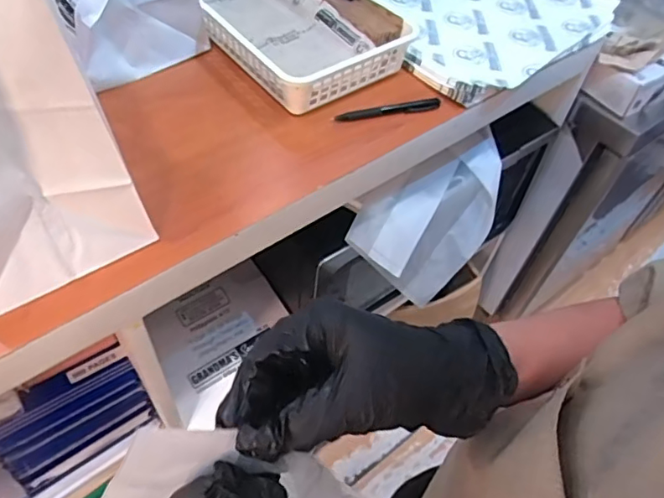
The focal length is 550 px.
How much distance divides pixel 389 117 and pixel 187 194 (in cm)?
25.1

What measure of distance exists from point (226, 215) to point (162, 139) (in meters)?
0.123

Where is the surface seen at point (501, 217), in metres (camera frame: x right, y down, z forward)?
(0.314, -0.060, 1.021)

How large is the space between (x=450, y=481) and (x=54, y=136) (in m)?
0.352

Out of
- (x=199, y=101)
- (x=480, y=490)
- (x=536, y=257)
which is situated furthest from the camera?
(x=536, y=257)

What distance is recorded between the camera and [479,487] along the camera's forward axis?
0.883 feet

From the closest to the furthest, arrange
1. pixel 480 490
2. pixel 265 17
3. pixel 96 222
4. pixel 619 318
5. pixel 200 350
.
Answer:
pixel 480 490
pixel 619 318
pixel 96 222
pixel 265 17
pixel 200 350

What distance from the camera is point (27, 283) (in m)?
0.452

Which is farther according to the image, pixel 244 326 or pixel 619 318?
pixel 244 326

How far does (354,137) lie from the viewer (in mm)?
615

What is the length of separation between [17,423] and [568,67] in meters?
0.854

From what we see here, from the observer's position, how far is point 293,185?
0.567 metres

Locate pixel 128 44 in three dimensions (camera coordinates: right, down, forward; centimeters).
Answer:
(-24.0, -24.1, 63.0)

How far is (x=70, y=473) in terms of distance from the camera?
0.736m

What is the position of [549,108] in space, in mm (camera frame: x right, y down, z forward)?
(351, -228, 885)

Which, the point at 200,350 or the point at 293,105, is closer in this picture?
the point at 293,105

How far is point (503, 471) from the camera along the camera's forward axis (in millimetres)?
253

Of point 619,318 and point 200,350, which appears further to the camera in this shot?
point 200,350

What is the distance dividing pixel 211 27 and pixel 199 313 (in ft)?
1.338

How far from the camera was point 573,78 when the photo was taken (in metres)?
0.834

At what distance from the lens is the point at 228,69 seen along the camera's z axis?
676 mm

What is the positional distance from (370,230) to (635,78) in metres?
0.480

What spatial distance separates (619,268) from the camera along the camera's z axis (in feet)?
5.659
